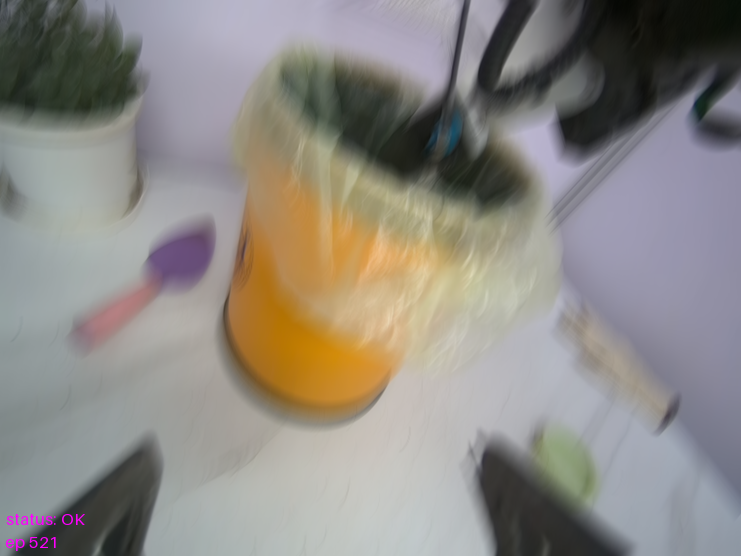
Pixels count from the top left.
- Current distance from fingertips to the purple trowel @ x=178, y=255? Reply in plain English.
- Distance from the fingertips to the purple trowel @ x=178, y=255: 385 mm.
